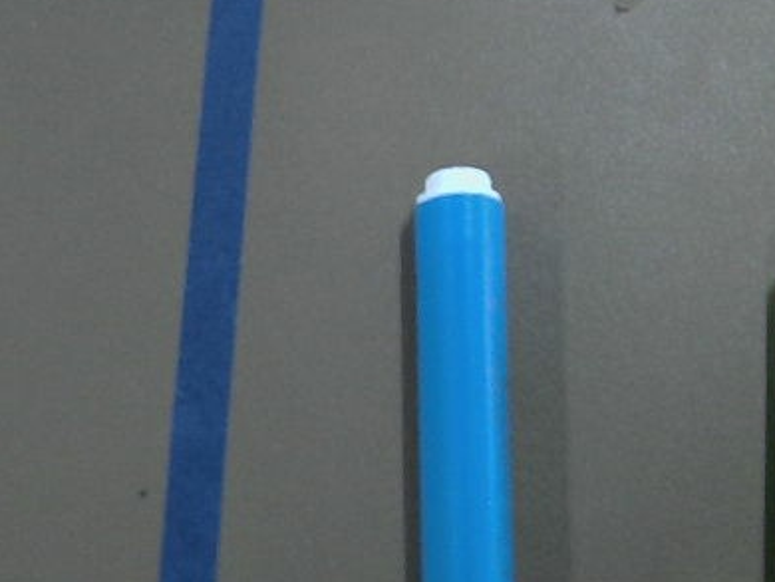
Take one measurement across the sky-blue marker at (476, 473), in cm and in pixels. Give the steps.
Physical size ≈ 1.4 cm
Endpoints: (422, 474), (507, 473)
Size in the image = √((507 − 422)² + (474 − 473)²) = 85 px
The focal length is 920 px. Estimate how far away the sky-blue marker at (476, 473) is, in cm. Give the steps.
Distance from the camera = focal length × physical size / size in the image = 920 × 1.4 / 85 = 15.2 cm
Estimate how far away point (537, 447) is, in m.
0.165
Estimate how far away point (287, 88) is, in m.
0.177
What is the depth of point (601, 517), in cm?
16.3
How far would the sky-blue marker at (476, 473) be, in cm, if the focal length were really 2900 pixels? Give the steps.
Distance from the camera = focal length × physical size / size in the image = 2900 × 1.4 / 85 = 47.8 cm
